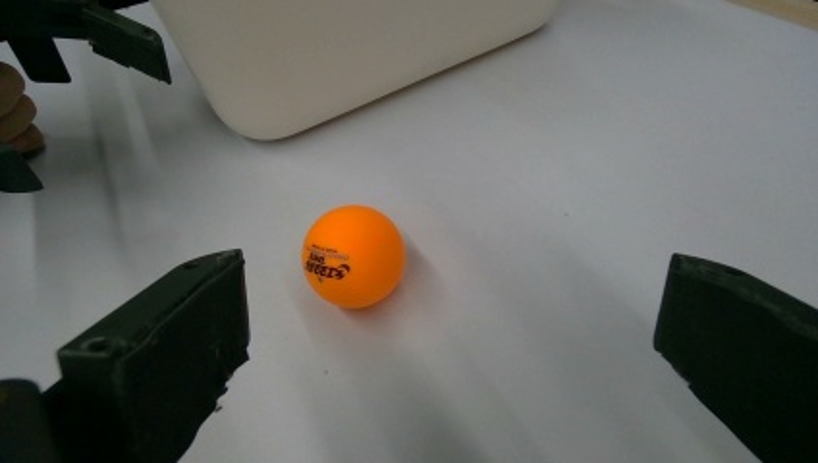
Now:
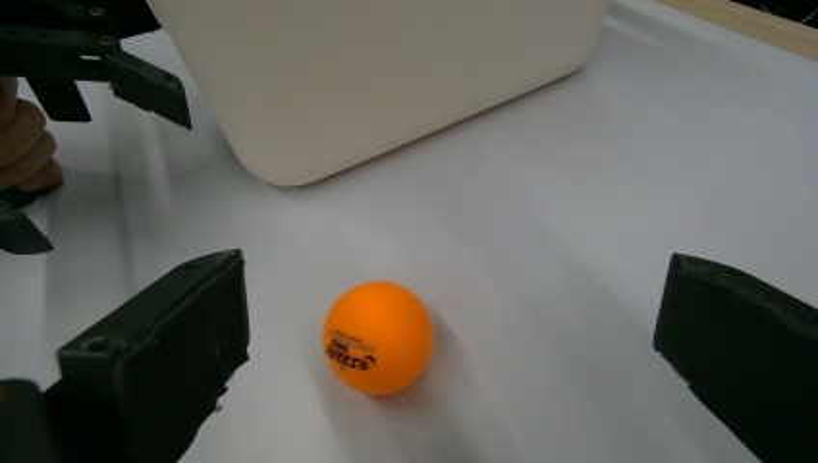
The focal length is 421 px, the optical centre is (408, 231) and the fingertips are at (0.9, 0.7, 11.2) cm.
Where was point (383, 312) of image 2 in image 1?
[357, 228]
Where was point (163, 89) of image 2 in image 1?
[141, 41]
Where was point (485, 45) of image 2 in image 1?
out of view
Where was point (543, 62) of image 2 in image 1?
[507, 17]
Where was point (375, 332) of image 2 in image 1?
[349, 244]
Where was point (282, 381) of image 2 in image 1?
[266, 306]
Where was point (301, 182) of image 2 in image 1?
[279, 136]
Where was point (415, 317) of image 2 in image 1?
[388, 235]
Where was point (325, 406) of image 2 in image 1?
[306, 325]
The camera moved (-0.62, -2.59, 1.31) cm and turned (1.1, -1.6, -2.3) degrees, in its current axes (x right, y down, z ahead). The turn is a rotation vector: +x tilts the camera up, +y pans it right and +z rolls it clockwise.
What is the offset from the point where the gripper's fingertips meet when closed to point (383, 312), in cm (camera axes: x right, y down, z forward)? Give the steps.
Match in image 1: (357, 228)
Lens distortion: small
With the camera's turn undone = (357, 228) rotated by (-1.1, 1.6, 2.3) degrees = (369, 234)
Disparity in y = 234 - 312 = -78 px
Pixels from centre = 234 - 231 = 3 px
Depth = (focal length · move down - pixels from centre · move ahead) / disparity = (421 · (-2.59) - 3 · 1.31) / (-78) = (-1090.39 - 3.93) / (-78) = -1094.32 / (-78) = 14.0 cm
Right of the camera = (x - centre x) · depth / focal length = (383 - 408) · 14.0 / 421 = -0.8 cm
Down from the camera = (y - centre y) · depth / focal length = (312 - 231) · 14.0 / 421 = 2.7 cm
Offset = (right, down, depth) - fingertips = (-0.8, 2.7, 14.0) - (0.9, 0.7, 11.2) = (-1.7, 2.0, 2.8) cm
Between the fingers? no
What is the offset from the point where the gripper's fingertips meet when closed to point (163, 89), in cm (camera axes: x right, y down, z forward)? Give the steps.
Match in image 1: (141, 41)
Lens distortion: small
With the camera's turn undone = (141, 41) rotated by (-1.1, 1.6, 2.3) degrees = (167, 44)
Disparity in y = 44 - 89 = -45 px
Pixels from centre = 44 - 231 = -187 px
Depth = (focal length · move down - pixels from centre · move ahead) / disparity = (421 · (-2.59) - (-187) · 1.31) / (-45) = (-1090.39 - (-244.97)) / (-45) = -845.42 / (-45) = 18.8 cm
Right of the camera ≈ -11.1 cm
Down from the camera ≈ -6.4 cm
Offset = (right, down, depth) - fingertips = (-11.1, -6.4, 18.8) - (0.9, 0.7, 11.2) = (-12.0, -7.1, 7.6) cm
Between the fingers? no
